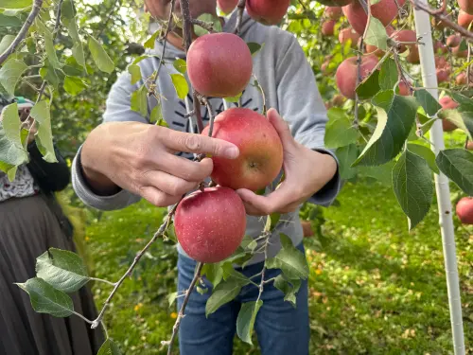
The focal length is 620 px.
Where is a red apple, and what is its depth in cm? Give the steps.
Position in the image: (250, 148)
Opposite edges: (238, 108), (255, 190)
Size in pixels = sqrt((255 - 238)**2 + (190 - 108)**2) = 84 px
Actual size ~ 9.0 cm
Distance = focal length * actual size / size in pixels = 620 * 9.0 / 84 = 66.4 cm
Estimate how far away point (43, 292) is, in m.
0.668
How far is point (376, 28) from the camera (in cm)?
61.0
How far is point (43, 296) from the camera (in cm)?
66.7
